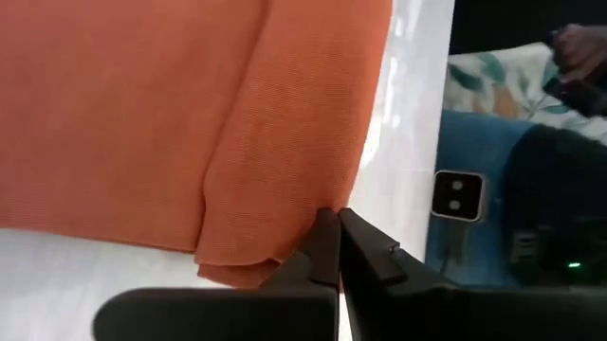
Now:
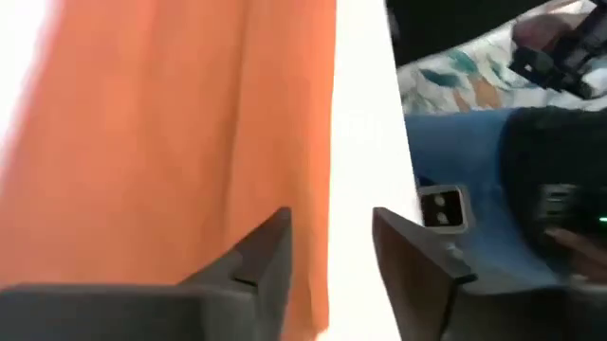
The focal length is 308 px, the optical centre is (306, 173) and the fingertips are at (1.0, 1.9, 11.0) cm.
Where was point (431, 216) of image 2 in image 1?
[442, 202]
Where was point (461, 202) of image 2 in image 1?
[480, 192]
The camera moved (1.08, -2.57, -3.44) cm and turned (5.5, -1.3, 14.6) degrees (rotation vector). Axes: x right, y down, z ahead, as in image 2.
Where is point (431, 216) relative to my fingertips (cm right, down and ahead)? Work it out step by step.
Match in image 1: (442, 202)
Lens distortion: small
Corrected for the turn = (442, 202) rotated by (-5.5, 1.3, -14.6) degrees = (458, 195)
Disparity in x = 458 - 431 = 27 px
Pixels from centre = 458 - 306 = 152 px
Depth = (focal length * move right - pixels from centre * move ahead) / disparity = (308 * 1.08 - 152 * (-3.44)) / 27 = (332.64 - (-522.88)) / 27 = 855.52 / 27 = 31.7 cm
Right of the camera = (x - centre x) * depth / focal length = (431 - 306) * 31.7 / 308 = 12.9 cm
Down from the camera = (y - centre y) * depth / focal length = (216 - 173) * 31.7 / 308 = 4.4 cm
Offset = (right, down, depth) - fingertips = (12.9, 4.4, 31.7) - (1.0, 1.9, 11.0) = (11.9, 2.5, 20.7) cm
Between the fingers? no
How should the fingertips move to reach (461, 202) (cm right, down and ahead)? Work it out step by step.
Match in image 1: (480, 192)
Lens distortion: small
Corrected for the turn = (480, 192) rotated by (-5.5, 1.3, -14.6) degrees = (493, 176)
Disparity in x = 493 - 461 = 32 px
Pixels from centre = 493 - 306 = 187 px
Depth = (focal length * move right - pixels from centre * move ahead) / disparity = (308 * 1.08 - 187 * (-3.44)) / 32 = (332.64 - (-643.28)) / 32 = 975.92 / 32 = 30.5 cm
Right of the camera ~ 15.5 cm
Down from the camera ~ 2.9 cm
Offset = (right, down, depth) - fingertips = (15.5, 2.9, 30.5) - (1.0, 1.9, 11.0) = (14.5, 1.0, 19.5) cm
Between the fingers? no
